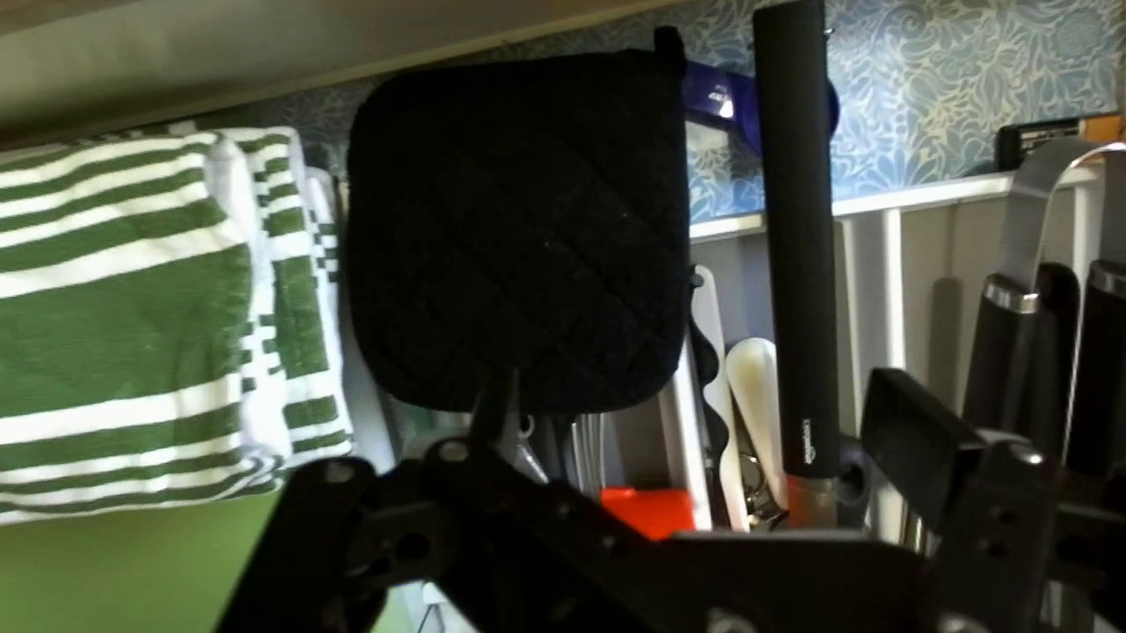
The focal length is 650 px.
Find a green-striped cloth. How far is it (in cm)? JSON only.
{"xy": [115, 333], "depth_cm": 28.5}
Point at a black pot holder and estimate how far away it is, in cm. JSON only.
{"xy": [520, 229], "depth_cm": 29.5}
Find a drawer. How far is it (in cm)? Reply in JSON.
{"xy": [924, 105], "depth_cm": 31.9}
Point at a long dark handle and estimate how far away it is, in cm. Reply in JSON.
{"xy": [797, 237], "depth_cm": 28.5}
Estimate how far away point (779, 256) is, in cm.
29.2
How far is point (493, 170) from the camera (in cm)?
29.6
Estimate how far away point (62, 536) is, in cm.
39.2
